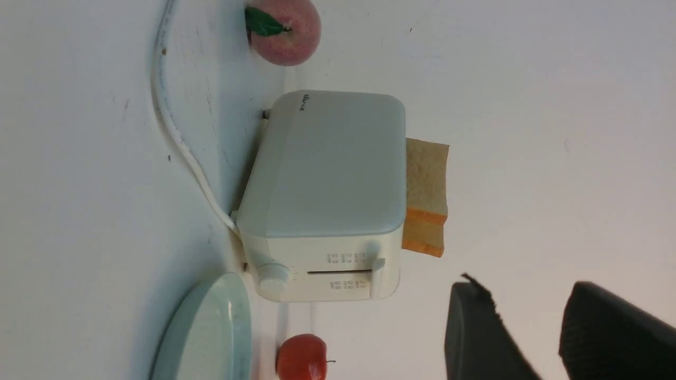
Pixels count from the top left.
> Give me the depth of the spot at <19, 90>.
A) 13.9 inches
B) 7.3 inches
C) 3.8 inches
B
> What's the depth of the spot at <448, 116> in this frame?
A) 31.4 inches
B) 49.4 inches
A
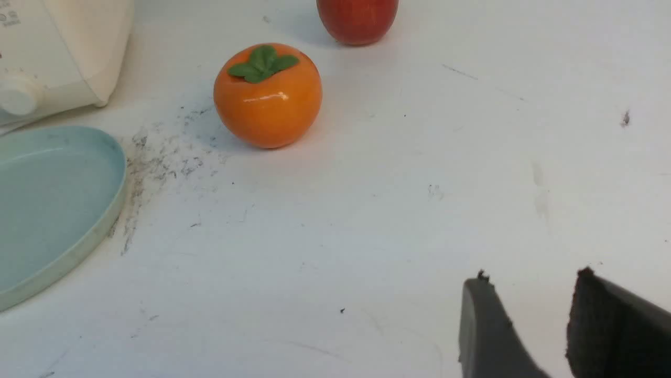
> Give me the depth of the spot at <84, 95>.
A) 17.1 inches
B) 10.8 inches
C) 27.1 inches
A
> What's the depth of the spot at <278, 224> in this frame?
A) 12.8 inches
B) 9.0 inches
A
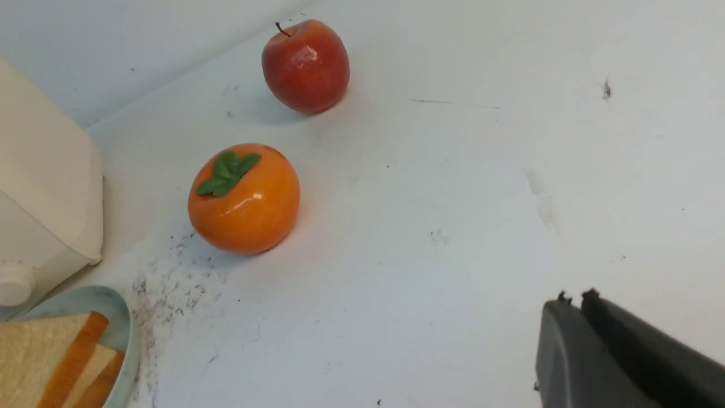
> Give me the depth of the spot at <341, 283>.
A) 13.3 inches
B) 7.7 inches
A
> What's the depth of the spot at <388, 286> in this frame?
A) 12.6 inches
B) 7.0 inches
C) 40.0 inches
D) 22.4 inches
A
